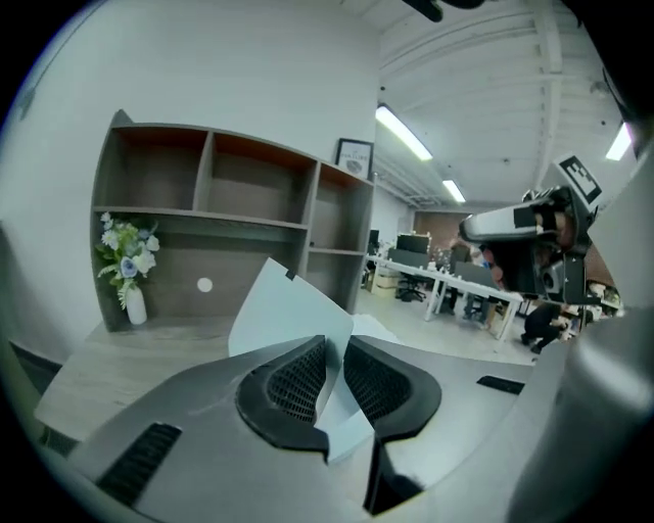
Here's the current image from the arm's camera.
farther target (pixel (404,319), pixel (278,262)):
Pixel (404,319)
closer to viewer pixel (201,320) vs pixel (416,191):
Pixel (201,320)
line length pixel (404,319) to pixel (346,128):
2.33 meters
